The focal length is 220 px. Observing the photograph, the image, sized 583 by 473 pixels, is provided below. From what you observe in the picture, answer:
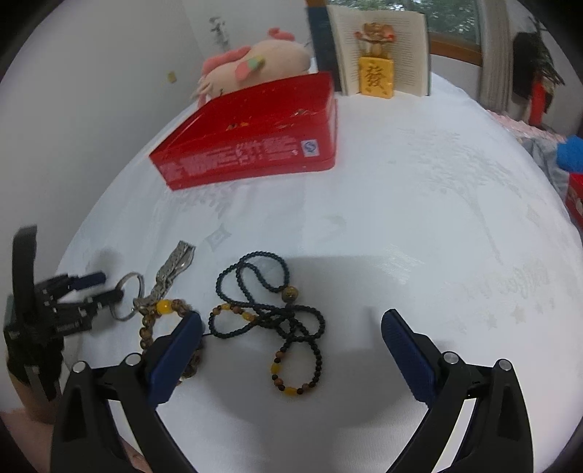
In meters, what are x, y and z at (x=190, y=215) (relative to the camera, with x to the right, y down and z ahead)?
(-0.120, -0.039, 0.247)

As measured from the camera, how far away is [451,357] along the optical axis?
2.39 inches

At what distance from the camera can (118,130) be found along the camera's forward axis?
85.8 centimetres

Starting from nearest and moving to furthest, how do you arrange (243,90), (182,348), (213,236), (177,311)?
1. (182,348)
2. (177,311)
3. (213,236)
4. (243,90)

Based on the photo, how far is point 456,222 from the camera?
15.4 centimetres

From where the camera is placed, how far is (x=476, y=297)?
0.116 m

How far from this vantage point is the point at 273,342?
0.454 feet

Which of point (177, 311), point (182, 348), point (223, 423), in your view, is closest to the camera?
point (182, 348)

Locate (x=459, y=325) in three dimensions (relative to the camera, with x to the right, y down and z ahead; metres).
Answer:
(0.111, 0.051, 0.110)

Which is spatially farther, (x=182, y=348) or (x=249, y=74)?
(x=249, y=74)

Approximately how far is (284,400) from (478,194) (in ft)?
0.823

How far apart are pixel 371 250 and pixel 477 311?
0.313 feet

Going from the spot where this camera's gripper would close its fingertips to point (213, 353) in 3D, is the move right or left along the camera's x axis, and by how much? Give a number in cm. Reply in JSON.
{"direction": "left", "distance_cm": 5.7}

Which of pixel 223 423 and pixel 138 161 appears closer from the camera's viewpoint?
pixel 223 423

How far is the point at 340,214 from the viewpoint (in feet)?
0.624

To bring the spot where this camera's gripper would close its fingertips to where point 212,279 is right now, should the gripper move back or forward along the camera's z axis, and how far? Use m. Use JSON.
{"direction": "forward", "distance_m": 0.054}

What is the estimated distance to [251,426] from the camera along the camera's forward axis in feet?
0.347

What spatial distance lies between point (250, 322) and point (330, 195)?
13.5cm

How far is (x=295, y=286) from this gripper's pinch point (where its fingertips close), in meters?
0.033

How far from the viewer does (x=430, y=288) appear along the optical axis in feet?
0.432

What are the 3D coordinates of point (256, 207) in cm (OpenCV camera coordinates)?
(-3.5, -4.1, 22.3)

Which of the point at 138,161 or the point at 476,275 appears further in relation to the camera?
the point at 138,161

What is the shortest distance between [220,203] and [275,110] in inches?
10.57

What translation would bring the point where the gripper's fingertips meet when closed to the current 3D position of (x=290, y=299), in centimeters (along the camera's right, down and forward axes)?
(-0.2, -0.1, 2.1)

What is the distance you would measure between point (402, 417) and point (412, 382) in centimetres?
5.0

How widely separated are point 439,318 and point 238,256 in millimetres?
165

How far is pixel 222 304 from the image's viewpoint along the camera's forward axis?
162 millimetres
